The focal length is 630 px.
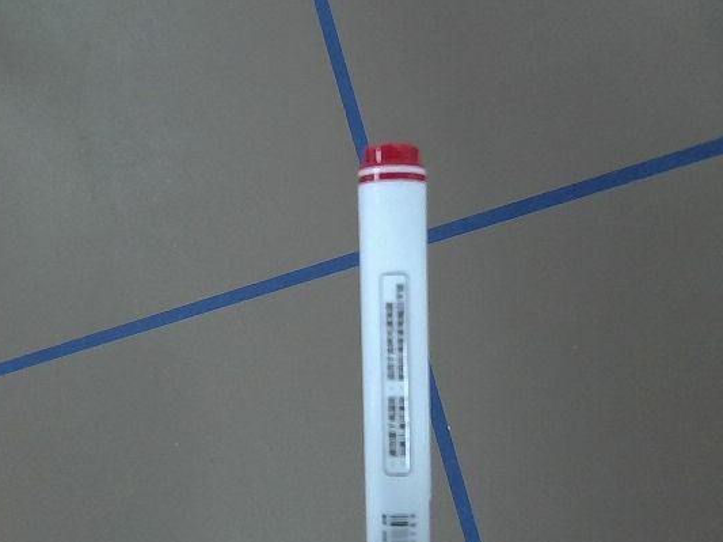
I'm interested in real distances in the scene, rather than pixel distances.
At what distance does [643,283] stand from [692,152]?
0.086 metres

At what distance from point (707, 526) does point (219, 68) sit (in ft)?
1.491

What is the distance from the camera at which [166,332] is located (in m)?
0.480

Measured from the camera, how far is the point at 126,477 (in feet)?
1.593

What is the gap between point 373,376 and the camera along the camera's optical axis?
12.8 cm

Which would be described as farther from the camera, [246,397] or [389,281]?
[246,397]

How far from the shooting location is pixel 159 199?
1.588 ft

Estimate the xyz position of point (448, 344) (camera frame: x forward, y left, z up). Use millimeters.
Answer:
(430, -59, -50)

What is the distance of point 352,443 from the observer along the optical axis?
44.4cm

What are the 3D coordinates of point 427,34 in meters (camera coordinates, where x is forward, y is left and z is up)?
(0.437, -0.046, 0.163)

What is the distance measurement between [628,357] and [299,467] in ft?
0.780

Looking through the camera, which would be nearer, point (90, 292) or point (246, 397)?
point (246, 397)

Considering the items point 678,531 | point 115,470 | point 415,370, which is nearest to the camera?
point 415,370

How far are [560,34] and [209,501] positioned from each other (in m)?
0.412

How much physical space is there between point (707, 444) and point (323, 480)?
0.827ft

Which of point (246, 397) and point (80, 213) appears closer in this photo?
point (246, 397)

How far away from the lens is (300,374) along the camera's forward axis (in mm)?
454

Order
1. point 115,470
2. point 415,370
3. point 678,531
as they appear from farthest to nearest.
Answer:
1. point 115,470
2. point 678,531
3. point 415,370

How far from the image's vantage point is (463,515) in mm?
423

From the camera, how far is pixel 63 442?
500mm

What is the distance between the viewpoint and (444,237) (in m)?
0.432

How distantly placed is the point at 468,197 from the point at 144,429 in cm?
30.1

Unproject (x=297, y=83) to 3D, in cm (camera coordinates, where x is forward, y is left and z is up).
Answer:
(45.9, 4.6, 13.6)
